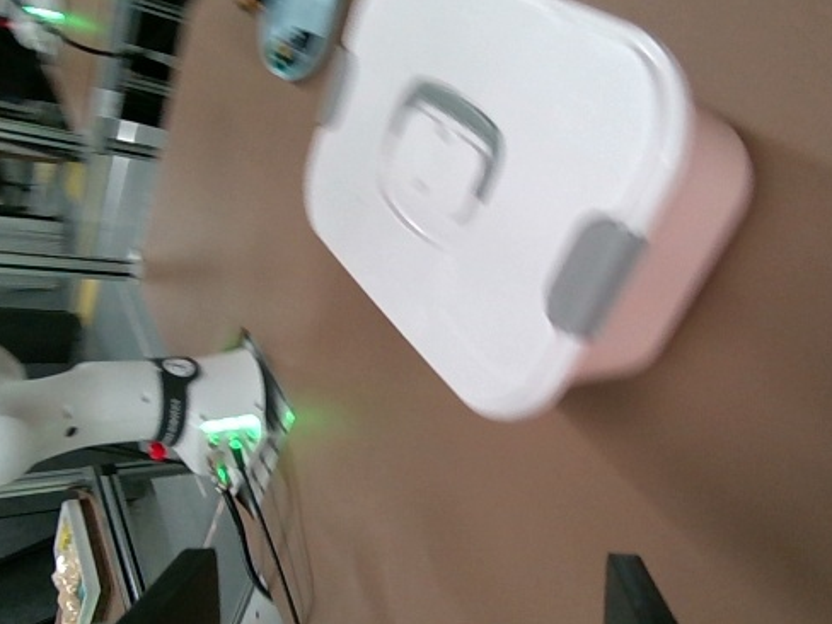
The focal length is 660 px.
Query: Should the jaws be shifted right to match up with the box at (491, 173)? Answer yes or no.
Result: Yes
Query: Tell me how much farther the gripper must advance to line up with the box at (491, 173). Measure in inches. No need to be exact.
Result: 10
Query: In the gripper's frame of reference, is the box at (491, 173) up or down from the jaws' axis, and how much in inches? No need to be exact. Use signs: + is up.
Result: 5
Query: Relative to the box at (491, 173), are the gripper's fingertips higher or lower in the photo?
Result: Lower
